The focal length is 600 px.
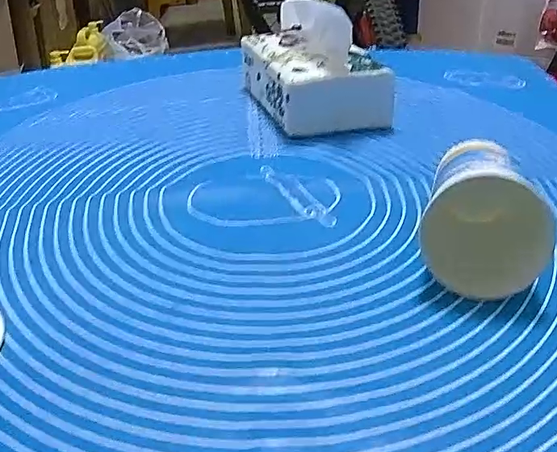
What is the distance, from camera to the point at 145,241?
0.353 m

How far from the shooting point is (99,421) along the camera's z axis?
23.8 centimetres

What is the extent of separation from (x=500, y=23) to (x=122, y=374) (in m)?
1.551

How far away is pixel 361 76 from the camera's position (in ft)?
1.496

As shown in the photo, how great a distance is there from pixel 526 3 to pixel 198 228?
1.431m

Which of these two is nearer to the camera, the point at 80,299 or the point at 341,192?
the point at 80,299

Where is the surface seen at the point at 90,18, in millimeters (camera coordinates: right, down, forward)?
(-641, -744, 1956)

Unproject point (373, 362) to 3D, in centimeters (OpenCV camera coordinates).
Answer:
(4.4, 6.1, 26.8)

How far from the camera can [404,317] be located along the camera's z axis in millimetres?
294

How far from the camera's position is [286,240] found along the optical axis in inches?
13.84

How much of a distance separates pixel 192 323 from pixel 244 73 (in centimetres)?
33.0

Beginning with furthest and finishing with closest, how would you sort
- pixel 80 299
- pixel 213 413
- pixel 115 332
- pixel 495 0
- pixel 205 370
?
pixel 495 0
pixel 80 299
pixel 115 332
pixel 205 370
pixel 213 413

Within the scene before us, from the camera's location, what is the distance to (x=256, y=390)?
25.4 centimetres

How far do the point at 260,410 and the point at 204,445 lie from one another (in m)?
0.029

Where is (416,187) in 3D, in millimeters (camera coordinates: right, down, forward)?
(94, -28, 405)

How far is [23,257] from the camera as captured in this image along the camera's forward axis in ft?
1.126

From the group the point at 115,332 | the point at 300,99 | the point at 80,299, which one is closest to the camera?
the point at 115,332

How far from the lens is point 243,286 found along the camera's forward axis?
1.037 feet

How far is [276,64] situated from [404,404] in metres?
0.309

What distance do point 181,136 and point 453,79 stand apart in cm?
30.1

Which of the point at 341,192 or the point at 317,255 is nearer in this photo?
the point at 317,255

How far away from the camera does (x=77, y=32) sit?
1.785 metres

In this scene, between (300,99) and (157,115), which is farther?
(157,115)
